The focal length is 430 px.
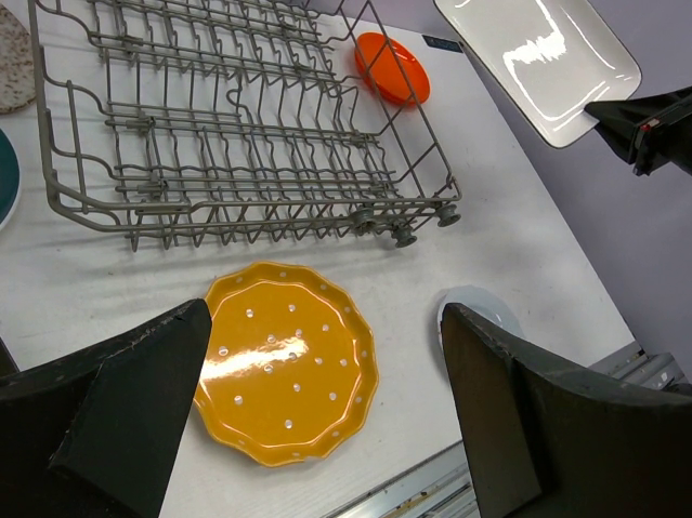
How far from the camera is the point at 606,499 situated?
6.2cm

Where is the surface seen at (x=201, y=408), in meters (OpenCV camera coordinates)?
(-0.120, 0.125, 0.350)

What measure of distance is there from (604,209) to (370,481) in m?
0.665

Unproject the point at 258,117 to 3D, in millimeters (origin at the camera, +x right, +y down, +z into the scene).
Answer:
(-114, -184, 549)

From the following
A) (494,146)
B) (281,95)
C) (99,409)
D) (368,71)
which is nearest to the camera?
(99,409)

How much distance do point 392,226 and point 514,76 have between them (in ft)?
0.768

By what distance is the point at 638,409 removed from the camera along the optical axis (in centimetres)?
5.1

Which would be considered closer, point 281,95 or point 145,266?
point 145,266

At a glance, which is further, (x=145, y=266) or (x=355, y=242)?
(x=355, y=242)

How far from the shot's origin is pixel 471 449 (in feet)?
0.380

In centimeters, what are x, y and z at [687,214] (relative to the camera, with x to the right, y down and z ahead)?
(55.3, -7.2, 69.1)

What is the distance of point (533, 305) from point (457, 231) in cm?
16.1

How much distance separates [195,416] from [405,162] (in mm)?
463

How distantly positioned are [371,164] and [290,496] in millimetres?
430

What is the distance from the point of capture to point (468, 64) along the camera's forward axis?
0.903 meters

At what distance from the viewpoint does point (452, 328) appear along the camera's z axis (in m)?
0.136

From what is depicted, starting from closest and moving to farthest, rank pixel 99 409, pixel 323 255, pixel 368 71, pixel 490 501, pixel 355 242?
pixel 99 409 < pixel 490 501 < pixel 323 255 < pixel 355 242 < pixel 368 71

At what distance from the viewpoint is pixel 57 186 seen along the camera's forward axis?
0.982 feet

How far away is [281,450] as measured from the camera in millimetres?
375

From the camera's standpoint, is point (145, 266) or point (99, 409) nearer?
point (99, 409)

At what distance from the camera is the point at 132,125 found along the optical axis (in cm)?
45.0

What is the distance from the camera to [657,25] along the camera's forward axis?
2.257 feet

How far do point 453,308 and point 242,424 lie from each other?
295 mm
